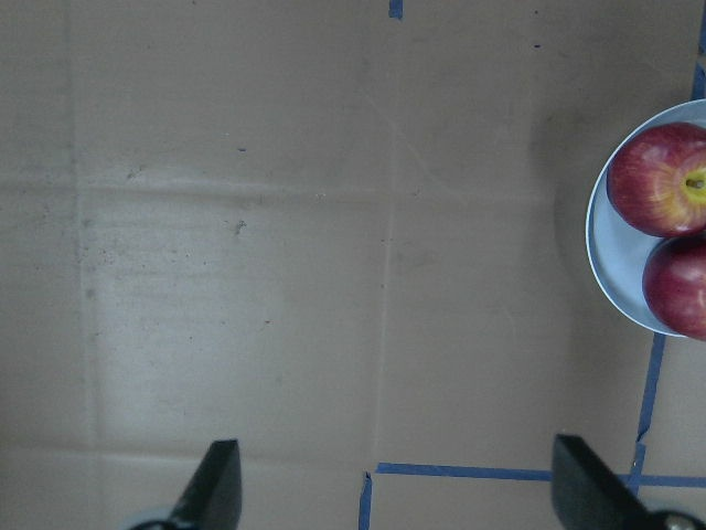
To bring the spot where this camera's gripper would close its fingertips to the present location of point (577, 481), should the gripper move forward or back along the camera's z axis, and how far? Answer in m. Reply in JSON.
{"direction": "back", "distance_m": 0.031}

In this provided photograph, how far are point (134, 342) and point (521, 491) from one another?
0.361 meters

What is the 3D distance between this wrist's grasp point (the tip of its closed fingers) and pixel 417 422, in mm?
295

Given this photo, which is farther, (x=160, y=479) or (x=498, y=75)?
(x=160, y=479)

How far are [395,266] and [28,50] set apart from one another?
32.8 centimetres

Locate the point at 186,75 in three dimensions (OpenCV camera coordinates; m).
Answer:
(-0.132, -0.142, 0.389)

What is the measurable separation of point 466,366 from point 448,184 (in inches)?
6.01

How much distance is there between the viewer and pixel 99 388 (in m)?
0.436

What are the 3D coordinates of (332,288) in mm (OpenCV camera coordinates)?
(-22, 22, 420)

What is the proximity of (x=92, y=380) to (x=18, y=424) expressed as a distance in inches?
3.21

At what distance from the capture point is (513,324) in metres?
0.425

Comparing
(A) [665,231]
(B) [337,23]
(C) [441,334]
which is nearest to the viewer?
(A) [665,231]

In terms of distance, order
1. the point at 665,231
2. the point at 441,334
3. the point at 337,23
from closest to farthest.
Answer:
the point at 665,231
the point at 337,23
the point at 441,334

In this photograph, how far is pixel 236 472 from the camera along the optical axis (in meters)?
0.142

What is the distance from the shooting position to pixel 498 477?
450mm

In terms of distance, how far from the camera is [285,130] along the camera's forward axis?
0.397 metres

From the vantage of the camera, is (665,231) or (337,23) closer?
(665,231)

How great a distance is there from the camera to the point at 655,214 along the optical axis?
1.127 ft

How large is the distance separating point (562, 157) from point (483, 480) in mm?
285

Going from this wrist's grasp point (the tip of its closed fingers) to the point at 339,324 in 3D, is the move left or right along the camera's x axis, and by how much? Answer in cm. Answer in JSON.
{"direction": "left", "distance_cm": 2.8}

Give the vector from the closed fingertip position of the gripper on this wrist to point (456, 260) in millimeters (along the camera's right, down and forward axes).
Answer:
(68, -61, 256)

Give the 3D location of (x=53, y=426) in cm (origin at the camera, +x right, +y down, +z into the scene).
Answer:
(-26.7, 14.4, 44.3)

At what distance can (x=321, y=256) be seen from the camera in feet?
1.362

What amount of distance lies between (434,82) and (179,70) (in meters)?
0.195

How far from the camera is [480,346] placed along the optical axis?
428 millimetres

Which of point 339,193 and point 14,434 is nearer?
point 339,193

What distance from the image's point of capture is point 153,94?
392 millimetres
